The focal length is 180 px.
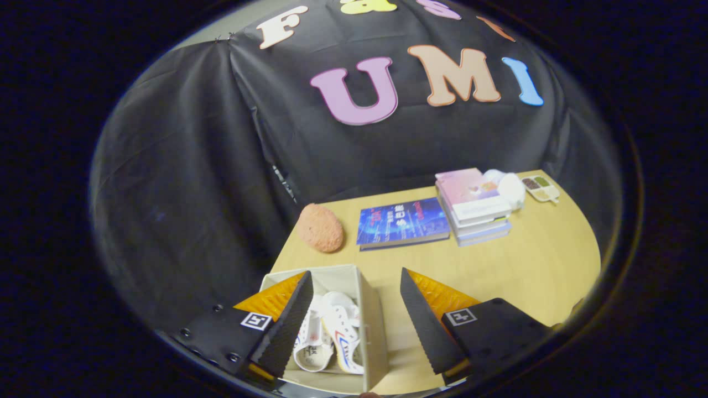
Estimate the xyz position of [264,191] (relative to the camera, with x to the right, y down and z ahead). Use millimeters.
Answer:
(-418, -74, 726)

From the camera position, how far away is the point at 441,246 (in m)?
0.443

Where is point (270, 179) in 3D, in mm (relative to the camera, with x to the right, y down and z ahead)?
(-420, -146, 784)

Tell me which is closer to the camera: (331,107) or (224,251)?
(224,251)

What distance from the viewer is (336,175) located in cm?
82.8

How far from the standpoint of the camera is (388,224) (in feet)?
1.721

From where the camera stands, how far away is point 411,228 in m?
0.485

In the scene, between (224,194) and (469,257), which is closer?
(469,257)

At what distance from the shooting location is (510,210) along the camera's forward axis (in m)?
0.354

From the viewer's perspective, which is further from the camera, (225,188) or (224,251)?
(225,188)

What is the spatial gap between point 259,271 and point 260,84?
93.9cm

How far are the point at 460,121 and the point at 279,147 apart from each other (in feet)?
2.639

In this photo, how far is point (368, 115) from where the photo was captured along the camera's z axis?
639mm

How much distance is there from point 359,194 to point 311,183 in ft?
0.807

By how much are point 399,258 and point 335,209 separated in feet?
1.263

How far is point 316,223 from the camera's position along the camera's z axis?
0.539 meters

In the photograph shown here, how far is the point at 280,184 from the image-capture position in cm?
84.2

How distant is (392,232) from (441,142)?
0.495 meters

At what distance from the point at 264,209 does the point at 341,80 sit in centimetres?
70.3

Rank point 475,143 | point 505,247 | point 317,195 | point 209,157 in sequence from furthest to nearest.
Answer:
point 317,195
point 475,143
point 209,157
point 505,247

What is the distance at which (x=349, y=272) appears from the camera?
0.291m

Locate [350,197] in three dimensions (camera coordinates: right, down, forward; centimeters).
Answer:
(-3.9, -5.0, 87.9)

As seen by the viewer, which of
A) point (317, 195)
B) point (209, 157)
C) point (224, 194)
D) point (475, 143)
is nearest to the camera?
point (209, 157)
